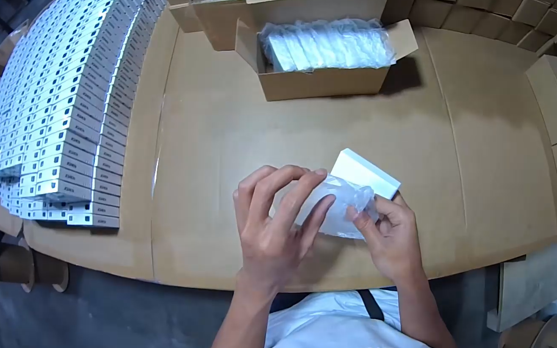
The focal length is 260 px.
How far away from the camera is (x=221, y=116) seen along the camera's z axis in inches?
19.46

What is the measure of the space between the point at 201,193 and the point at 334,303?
0.315 metres

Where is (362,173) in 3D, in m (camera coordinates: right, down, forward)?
(0.101, -0.001, 0.307)

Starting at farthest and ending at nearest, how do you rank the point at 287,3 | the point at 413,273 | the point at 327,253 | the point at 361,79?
1. the point at 361,79
2. the point at 327,253
3. the point at 287,3
4. the point at 413,273

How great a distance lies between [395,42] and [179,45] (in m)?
0.485

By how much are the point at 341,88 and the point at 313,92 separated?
0.176 ft

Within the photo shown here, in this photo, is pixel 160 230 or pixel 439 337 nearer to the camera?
pixel 439 337

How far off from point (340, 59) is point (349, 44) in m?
0.035

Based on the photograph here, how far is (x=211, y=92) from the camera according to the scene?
509 mm

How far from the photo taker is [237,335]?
1.001 feet

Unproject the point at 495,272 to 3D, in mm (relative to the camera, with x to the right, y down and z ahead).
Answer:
(1132, 541, 951)

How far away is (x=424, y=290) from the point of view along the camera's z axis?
271 millimetres

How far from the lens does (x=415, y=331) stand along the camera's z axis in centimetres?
27.9

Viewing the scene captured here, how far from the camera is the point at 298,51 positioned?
389 millimetres

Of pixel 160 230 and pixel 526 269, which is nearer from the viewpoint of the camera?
pixel 160 230

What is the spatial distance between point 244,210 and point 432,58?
51.4 centimetres

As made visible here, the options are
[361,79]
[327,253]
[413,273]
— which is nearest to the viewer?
[413,273]

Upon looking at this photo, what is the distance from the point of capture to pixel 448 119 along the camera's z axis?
0.431 metres

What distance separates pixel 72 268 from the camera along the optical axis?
4.121ft

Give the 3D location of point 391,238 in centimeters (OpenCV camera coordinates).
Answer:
(12.9, 7.5, 27.3)

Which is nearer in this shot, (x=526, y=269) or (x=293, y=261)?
(x=293, y=261)

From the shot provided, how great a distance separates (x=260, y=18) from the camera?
14.56 inches

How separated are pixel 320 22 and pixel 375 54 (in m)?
0.107
